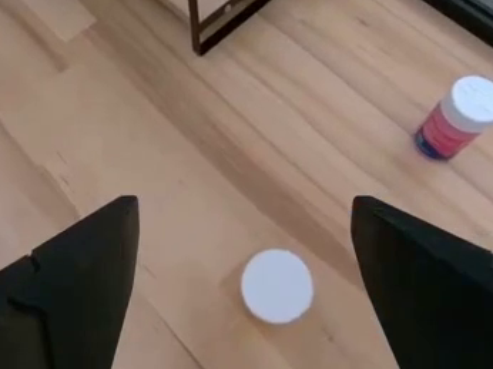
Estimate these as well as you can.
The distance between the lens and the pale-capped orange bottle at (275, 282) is 293 millimetres.
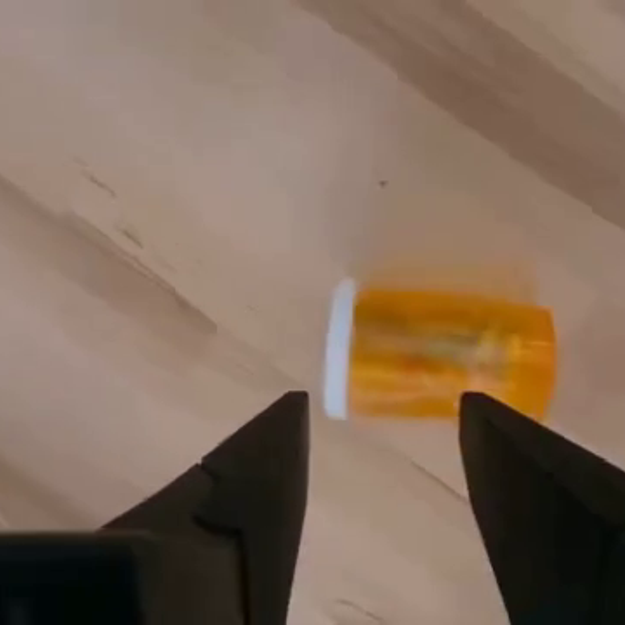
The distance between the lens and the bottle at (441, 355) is 162 millimetres.
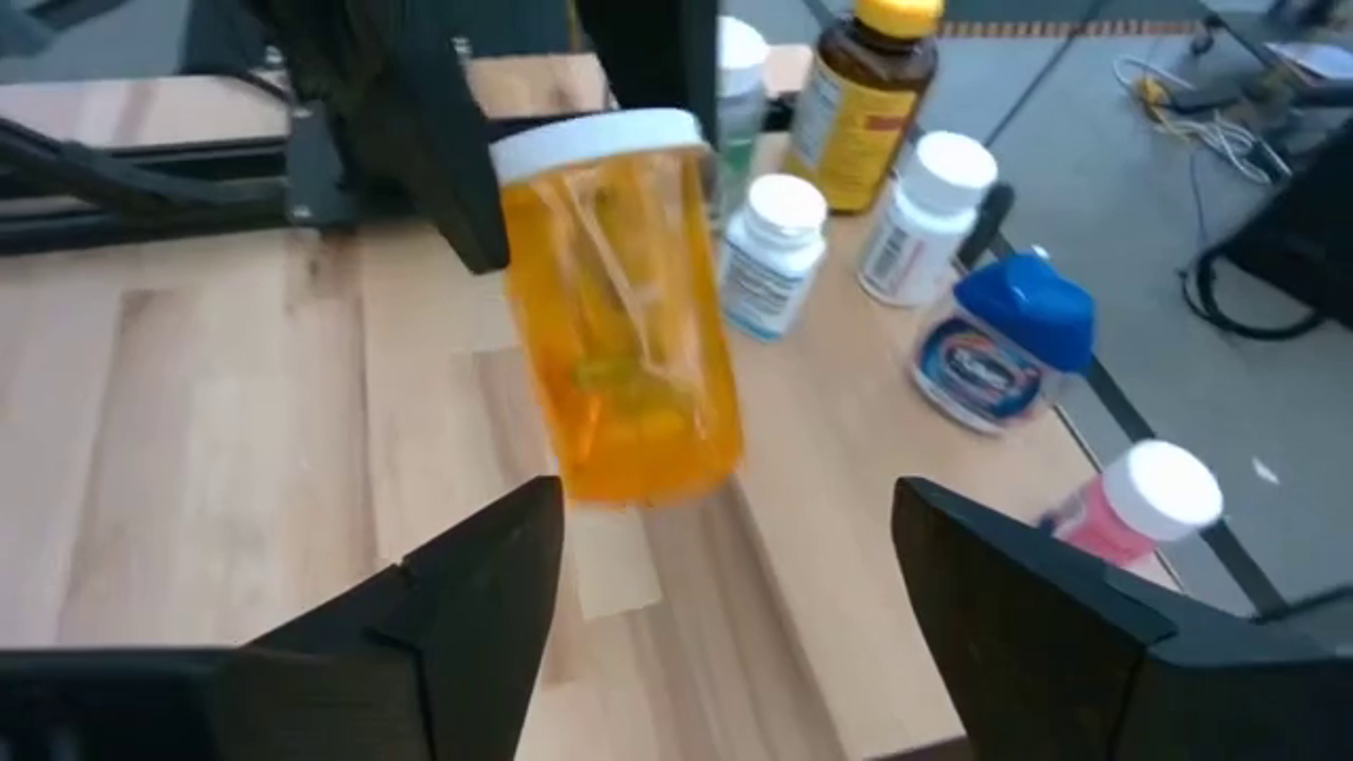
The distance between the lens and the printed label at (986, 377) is 347 millimetres.
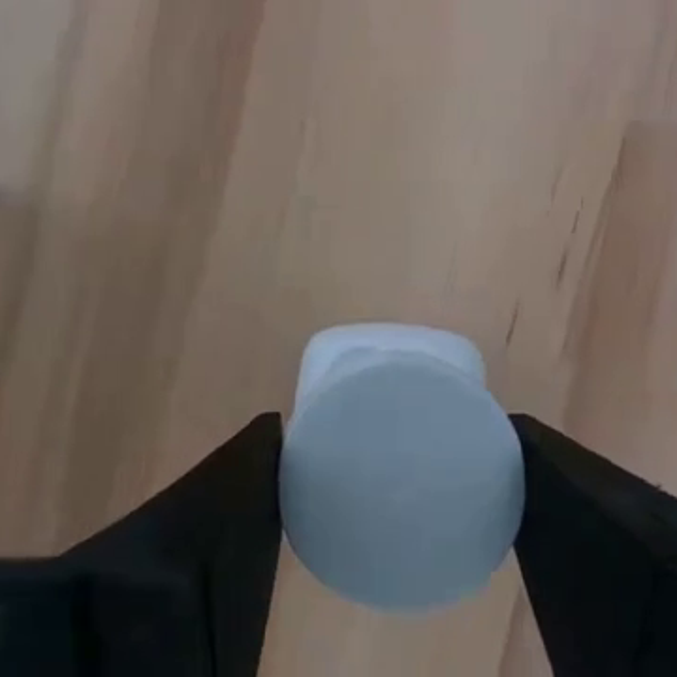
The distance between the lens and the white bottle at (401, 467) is 93 millimetres.
